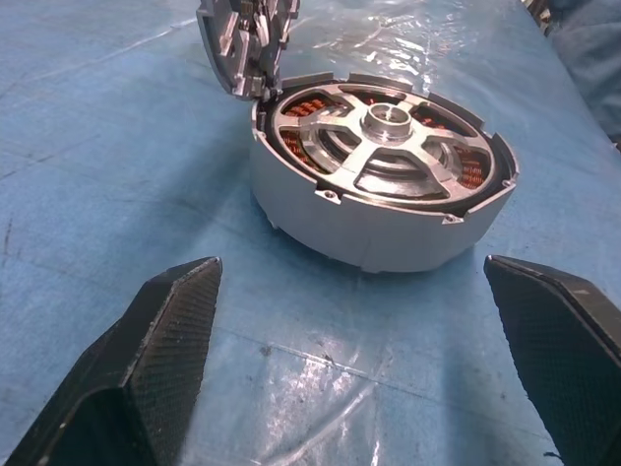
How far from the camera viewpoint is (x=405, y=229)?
104 millimetres

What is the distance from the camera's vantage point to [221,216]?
13.9 centimetres

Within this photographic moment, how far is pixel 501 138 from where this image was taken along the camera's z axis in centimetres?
14.5

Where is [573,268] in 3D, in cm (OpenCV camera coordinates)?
(10.3, 1.4, 15.0)

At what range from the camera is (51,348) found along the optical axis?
9.6 centimetres

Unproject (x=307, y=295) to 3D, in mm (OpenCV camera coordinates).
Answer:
(-1, 19, 120)

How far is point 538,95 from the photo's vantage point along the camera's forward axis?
0.287 metres

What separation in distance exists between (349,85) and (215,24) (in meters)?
0.078

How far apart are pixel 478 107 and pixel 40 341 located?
0.257m

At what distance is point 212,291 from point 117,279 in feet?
0.121

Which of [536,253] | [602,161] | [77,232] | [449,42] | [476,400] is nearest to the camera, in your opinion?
[476,400]

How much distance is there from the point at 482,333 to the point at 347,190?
61 millimetres

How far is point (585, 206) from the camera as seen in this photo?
18.4 cm

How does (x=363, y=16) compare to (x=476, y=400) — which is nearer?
(x=476, y=400)

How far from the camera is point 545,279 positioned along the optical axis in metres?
0.078

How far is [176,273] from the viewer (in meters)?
0.083

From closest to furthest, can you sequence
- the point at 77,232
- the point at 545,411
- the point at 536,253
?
the point at 545,411 < the point at 77,232 < the point at 536,253

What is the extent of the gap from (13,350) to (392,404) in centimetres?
9.5

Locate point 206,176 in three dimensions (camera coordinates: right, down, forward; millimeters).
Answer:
(-41, -22, 153)

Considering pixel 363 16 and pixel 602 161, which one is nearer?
pixel 602 161

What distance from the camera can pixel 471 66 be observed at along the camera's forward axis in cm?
30.7

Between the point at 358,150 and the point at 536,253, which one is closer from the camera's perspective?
the point at 358,150

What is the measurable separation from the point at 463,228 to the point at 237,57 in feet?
0.270
